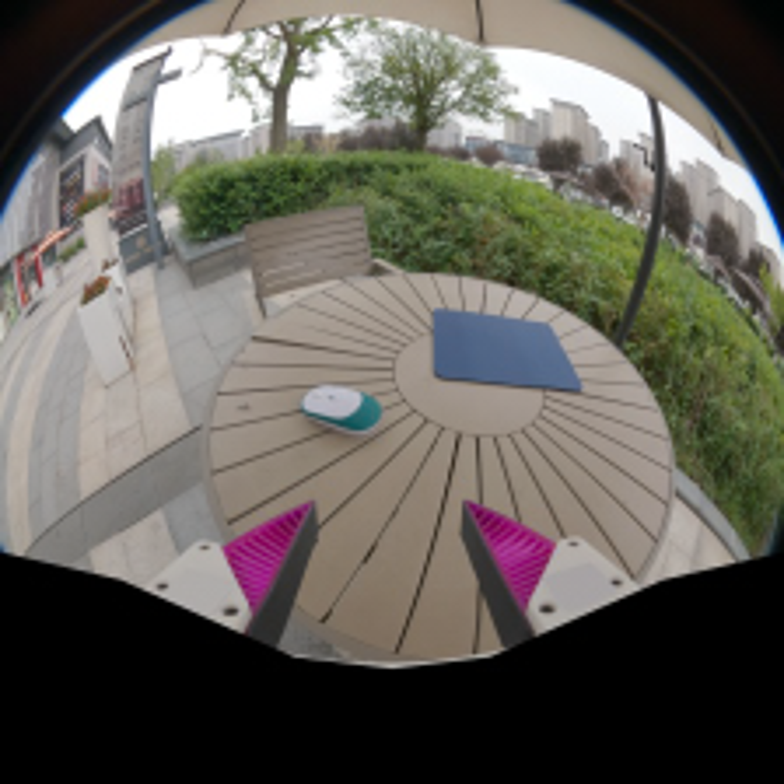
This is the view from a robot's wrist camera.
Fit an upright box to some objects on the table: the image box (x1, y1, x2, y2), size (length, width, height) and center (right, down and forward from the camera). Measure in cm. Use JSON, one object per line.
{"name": "white and teal mouse", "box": [301, 385, 382, 434], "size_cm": [10.0, 5.1, 3.0], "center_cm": [-6.3, 2.4, 37.2]}

